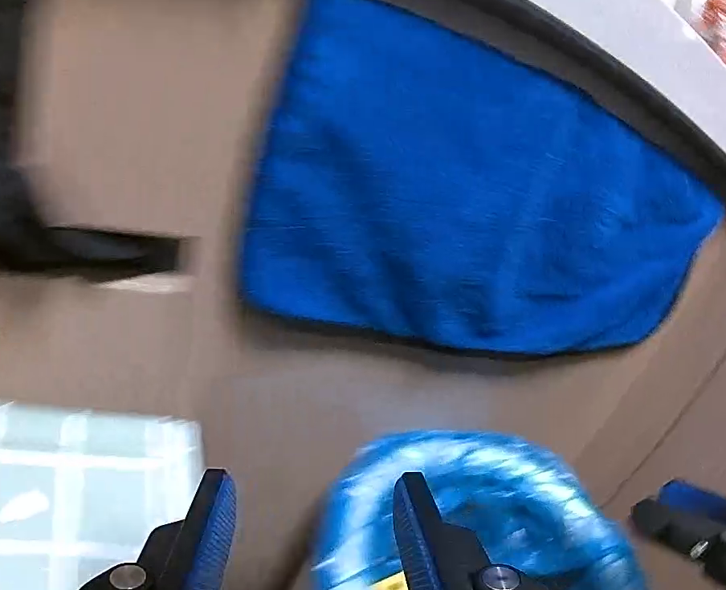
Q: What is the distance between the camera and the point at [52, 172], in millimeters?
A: 180 millimeters.
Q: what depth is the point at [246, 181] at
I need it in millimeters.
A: 211 millimeters.
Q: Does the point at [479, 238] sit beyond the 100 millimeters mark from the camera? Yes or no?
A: Yes.
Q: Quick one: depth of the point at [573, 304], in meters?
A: 0.31 meters.
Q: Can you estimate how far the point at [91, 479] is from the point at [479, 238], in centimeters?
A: 24 centimeters.
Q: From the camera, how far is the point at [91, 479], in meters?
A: 0.21 meters.
